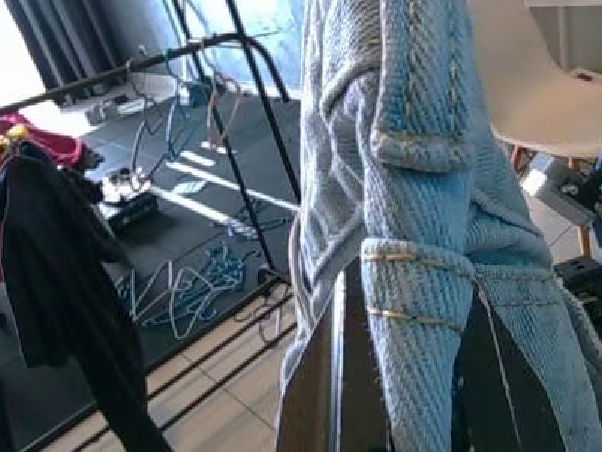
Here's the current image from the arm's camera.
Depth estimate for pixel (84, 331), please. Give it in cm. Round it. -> 108cm
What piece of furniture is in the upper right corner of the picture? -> It is a pale, cream-coloured chair with wooden legs.
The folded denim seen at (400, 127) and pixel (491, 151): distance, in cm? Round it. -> 5cm
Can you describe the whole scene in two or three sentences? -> A piece of light blue denim with yellowish stitching fills the middle of the view, held up close by a dark gripper. Behind it is a black metal clothes rack with a few hangers on its rail, and more hangers lie in a pile on the dark floor covering. Dark clothing hangs at the left, and a pale chair stands at the upper right.
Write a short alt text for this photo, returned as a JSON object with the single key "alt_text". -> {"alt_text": "A gripper holding light blue denim up close, with a black clothes rack and scattered hangers behind it."}
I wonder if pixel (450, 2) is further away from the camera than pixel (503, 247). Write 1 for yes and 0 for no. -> 0
